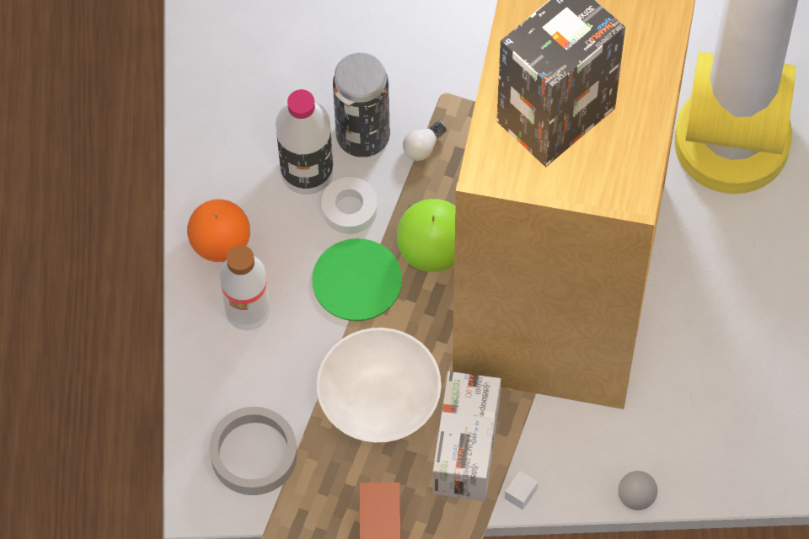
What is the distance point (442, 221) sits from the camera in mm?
3080

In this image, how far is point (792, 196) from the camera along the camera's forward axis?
3.17 meters

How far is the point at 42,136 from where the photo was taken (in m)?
4.13

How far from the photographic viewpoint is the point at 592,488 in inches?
119.02

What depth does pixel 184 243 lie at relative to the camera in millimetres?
3154

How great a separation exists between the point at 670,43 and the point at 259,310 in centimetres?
60.4

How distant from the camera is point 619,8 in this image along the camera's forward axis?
108.30 inches

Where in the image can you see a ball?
(637, 490)

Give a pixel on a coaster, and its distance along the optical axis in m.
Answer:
[356,280], 3.128 m

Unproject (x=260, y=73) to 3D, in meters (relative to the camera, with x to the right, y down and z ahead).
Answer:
(-0.168, -0.229, 3.249)

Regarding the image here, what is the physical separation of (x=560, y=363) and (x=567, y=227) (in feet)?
1.07

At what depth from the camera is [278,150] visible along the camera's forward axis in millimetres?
3131

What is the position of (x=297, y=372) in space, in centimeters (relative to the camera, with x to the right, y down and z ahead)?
(-11.9, 11.5, 308.5)

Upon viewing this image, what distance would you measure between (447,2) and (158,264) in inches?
35.93

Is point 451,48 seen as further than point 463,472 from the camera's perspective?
Yes

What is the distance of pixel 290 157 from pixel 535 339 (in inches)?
14.63

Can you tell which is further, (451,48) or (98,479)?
(98,479)

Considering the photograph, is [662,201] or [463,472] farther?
[662,201]

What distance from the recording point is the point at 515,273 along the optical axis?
110.40 inches
